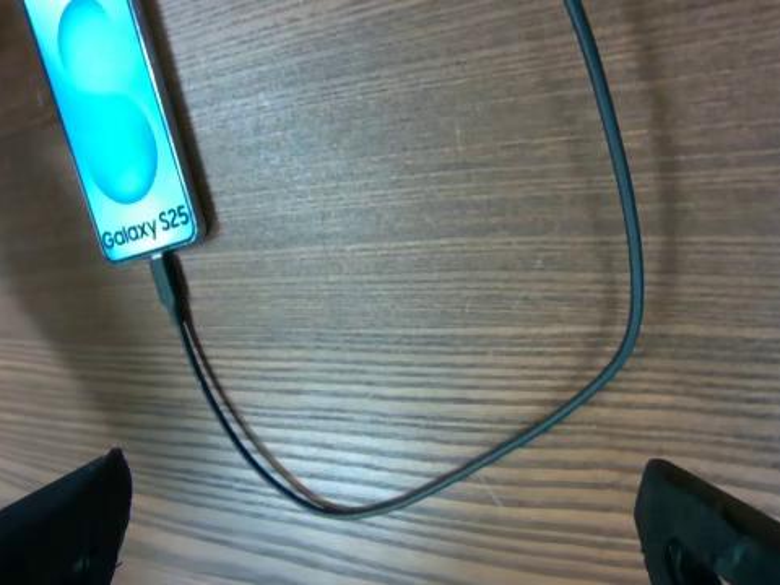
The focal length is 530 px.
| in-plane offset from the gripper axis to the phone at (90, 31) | left by 136 mm; up by 80 mm |
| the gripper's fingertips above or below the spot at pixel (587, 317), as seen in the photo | below |
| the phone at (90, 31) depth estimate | 239 mm |
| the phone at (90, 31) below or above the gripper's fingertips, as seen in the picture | above |
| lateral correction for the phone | left |
